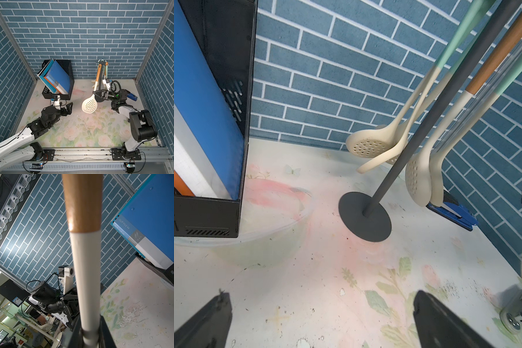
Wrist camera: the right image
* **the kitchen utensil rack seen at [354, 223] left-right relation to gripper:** right
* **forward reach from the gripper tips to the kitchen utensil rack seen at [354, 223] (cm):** 29.9
